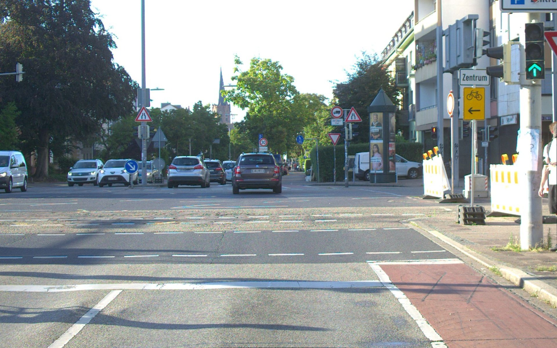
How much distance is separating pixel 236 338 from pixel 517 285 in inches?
172

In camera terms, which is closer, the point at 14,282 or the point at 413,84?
the point at 14,282

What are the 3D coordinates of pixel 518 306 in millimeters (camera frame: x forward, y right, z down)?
(9752, 2373, 1332)

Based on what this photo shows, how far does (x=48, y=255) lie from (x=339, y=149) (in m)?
51.8

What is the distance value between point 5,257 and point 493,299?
738cm

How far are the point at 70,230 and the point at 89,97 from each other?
61.5m

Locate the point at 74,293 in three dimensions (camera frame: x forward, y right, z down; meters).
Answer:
(10.67, -2.17, 1.31)

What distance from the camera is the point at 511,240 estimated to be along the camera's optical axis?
52.3 feet

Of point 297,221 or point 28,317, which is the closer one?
point 28,317

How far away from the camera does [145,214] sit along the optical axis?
22.9 meters

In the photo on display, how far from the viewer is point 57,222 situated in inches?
827

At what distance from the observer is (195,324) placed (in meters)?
8.85

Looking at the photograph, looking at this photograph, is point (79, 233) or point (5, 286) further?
point (79, 233)

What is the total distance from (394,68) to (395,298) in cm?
6806

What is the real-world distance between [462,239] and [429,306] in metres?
6.47

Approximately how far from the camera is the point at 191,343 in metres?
7.97

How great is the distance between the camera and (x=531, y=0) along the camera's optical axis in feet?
46.2

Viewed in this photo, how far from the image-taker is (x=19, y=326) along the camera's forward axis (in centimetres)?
874

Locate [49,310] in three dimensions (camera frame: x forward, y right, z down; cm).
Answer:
(962, -220, 135)

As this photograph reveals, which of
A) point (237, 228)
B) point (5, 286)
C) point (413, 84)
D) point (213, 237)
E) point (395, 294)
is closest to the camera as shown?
point (395, 294)

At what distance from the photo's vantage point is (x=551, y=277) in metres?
11.2

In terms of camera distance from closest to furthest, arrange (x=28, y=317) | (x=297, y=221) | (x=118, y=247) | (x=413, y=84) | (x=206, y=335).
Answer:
(x=206, y=335) < (x=28, y=317) < (x=118, y=247) < (x=297, y=221) < (x=413, y=84)

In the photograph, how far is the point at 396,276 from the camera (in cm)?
1203
